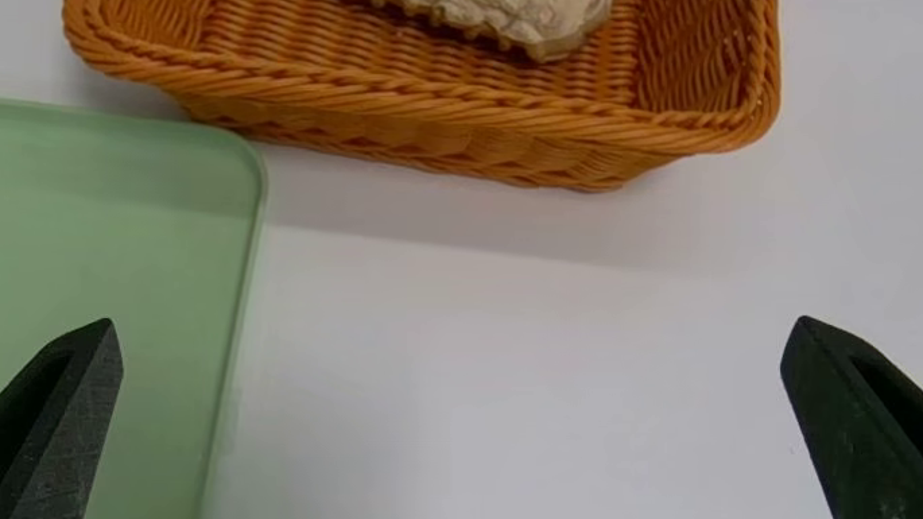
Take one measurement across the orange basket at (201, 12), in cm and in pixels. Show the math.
Real size ~ 29.2 cm
Edge pixels: (70, 41), (776, 41)
Size in pixels = 776 - 70 = 706 px
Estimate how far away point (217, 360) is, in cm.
38.7
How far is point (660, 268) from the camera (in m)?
0.421
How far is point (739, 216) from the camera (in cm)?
43.6
